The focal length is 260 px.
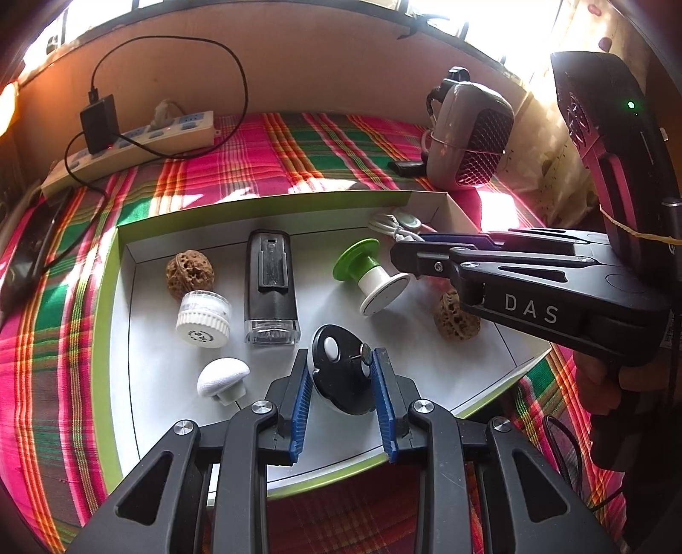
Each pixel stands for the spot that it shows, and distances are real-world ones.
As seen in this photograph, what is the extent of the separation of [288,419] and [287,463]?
14 mm

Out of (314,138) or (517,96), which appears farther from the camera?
(517,96)

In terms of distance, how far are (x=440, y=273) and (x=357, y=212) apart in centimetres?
8.2

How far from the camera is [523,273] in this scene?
0.078 m

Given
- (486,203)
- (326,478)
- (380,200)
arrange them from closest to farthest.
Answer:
(326,478), (380,200), (486,203)

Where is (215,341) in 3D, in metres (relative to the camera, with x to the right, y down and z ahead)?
(-0.060, 0.025, 0.115)

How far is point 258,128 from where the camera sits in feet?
0.953

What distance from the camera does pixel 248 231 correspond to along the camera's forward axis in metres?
0.159

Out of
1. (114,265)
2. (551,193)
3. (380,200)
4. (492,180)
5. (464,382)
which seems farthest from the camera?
(551,193)

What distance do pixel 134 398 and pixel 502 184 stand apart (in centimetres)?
51.8

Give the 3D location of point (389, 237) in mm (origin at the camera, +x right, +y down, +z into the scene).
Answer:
(37, -40, 196)

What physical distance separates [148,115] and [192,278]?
35.6 centimetres

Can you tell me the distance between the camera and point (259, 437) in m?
0.068

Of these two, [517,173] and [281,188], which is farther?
[517,173]

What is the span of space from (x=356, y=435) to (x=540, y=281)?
4.08 inches

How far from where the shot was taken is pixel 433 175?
25.7 cm

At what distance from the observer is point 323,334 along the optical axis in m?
0.111

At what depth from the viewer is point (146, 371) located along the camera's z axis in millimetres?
105

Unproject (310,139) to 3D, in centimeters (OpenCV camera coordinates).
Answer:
(-3.8, -18.8, 29.0)

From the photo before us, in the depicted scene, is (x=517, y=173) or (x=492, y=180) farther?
(x=517, y=173)

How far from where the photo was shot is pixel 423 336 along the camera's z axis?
15.3 cm

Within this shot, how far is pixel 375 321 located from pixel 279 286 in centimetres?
6.0

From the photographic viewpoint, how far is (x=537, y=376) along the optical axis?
152mm
